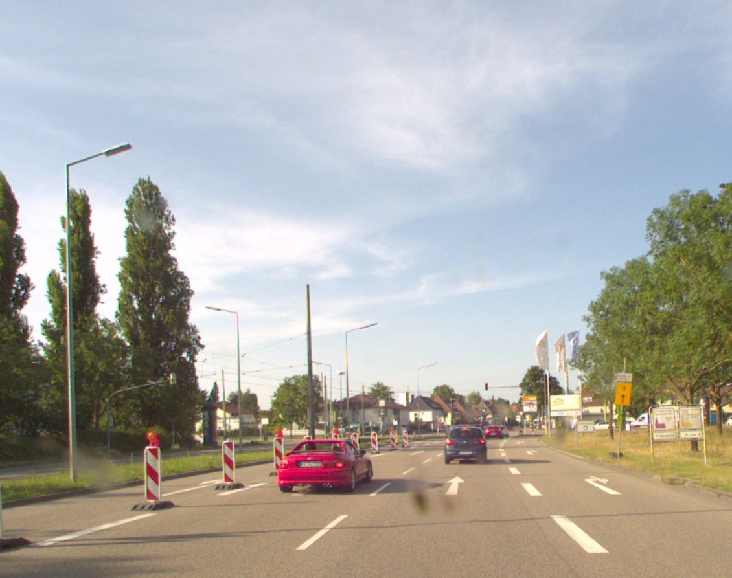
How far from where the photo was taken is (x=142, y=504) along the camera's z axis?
39.5 feet

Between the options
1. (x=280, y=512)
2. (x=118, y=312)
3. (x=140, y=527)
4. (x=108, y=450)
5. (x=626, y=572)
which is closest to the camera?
(x=626, y=572)

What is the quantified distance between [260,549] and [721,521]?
6.88m

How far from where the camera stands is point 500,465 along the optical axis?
2284cm

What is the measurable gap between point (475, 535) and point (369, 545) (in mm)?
1480

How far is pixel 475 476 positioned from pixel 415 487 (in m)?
3.71

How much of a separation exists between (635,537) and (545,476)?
10152 mm

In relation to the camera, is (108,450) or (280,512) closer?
(280,512)

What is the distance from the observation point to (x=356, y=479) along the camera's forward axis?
48.6 feet

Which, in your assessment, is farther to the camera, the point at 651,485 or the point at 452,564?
the point at 651,485

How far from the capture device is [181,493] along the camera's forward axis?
1488cm

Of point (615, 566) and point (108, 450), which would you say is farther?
point (108, 450)

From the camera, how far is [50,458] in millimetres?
41978

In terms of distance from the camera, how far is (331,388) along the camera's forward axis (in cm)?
6801

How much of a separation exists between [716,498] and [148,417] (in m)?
69.1

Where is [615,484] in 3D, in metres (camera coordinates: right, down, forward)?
(6.17, 4.69, 14.33)

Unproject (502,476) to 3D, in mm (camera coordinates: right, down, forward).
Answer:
(4035, 5382, 17450)

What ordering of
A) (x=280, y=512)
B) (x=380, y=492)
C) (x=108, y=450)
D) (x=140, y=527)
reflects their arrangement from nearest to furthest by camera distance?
(x=140, y=527)
(x=280, y=512)
(x=380, y=492)
(x=108, y=450)

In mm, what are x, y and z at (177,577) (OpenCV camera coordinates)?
(-1914, 2910, 6235)

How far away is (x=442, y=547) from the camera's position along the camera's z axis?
7402 mm

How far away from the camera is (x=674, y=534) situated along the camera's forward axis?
7659 mm

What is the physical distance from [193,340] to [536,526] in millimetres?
72689

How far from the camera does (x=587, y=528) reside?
832 cm
